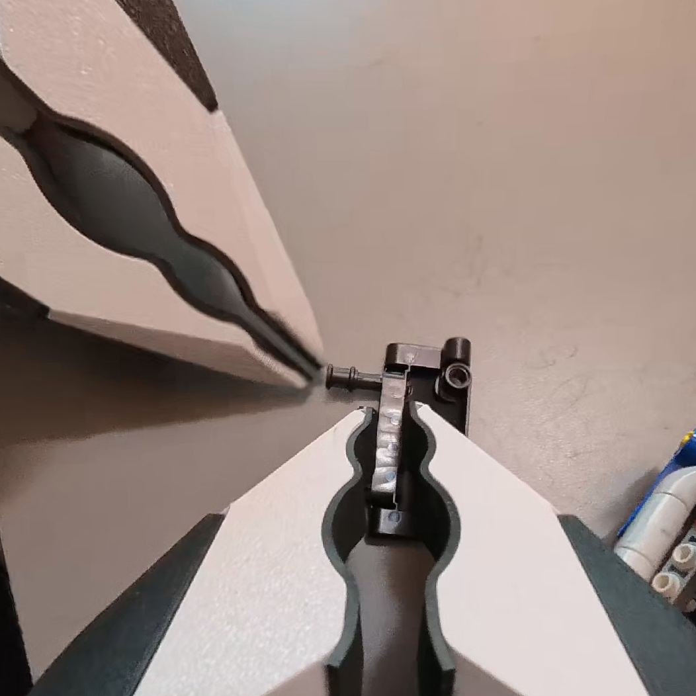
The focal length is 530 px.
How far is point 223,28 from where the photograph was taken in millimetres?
241

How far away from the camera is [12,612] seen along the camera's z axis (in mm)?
172

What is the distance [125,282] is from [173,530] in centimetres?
6.7

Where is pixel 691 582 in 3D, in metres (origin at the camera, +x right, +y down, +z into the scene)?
(0.070, 0.048, 0.096)

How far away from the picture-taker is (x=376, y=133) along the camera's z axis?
207mm

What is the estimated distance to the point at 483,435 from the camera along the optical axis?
0.149 m

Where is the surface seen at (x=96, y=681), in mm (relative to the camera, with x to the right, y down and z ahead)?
(-31, 42, 62)

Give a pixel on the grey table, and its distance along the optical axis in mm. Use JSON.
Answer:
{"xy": [513, 202], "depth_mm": 185}

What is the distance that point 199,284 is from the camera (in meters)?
0.187

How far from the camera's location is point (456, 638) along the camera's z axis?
0.064 m

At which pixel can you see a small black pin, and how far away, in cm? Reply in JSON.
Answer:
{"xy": [350, 377], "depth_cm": 15.7}

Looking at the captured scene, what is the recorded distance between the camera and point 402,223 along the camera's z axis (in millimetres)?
187

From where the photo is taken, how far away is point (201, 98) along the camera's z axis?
133 millimetres
